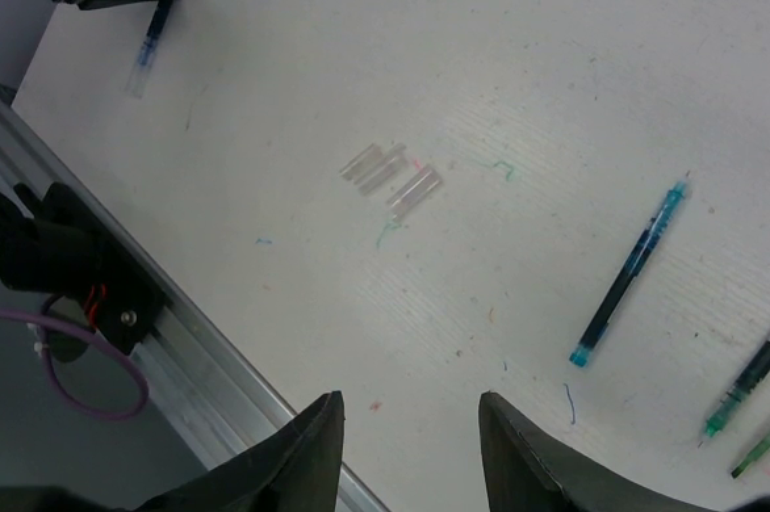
I need the distance between the fingertips and the pen at 681,192. Answer in cm.
Answer: 21.6
